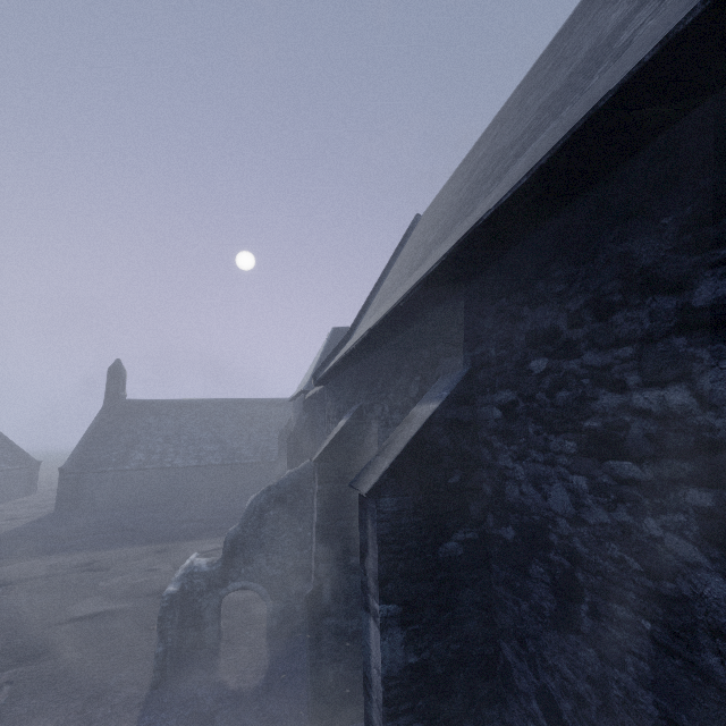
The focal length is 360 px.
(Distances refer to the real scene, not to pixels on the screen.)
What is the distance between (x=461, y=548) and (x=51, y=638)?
1299 cm

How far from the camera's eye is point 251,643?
30.9 feet

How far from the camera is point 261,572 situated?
985 centimetres

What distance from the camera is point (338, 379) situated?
33.5 feet

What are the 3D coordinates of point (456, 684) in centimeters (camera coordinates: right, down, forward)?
(82, 283, 319)

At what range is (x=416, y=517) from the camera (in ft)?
10.9

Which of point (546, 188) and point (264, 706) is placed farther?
point (264, 706)

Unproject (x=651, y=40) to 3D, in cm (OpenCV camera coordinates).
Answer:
(137, -153, 172)

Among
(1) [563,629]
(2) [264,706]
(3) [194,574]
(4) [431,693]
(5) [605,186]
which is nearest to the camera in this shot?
(5) [605,186]

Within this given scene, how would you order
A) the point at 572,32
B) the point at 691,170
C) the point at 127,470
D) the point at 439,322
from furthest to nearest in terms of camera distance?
the point at 127,470 > the point at 572,32 > the point at 439,322 > the point at 691,170

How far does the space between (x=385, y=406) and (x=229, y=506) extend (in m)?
25.7

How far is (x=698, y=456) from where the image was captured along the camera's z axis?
180 centimetres

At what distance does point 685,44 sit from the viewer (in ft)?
4.72

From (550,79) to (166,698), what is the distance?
43.6 ft

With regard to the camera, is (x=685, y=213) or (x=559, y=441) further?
(x=559, y=441)

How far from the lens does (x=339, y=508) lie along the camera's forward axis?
289 inches

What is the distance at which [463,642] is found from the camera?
129 inches

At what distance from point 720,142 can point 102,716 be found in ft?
38.8

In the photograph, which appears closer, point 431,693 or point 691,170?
point 691,170

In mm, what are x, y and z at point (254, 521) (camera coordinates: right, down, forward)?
(-3003, 4387, 10062)

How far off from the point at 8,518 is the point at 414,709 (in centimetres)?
3522

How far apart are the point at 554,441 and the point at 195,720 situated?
887 cm

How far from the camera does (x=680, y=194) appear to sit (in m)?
1.90
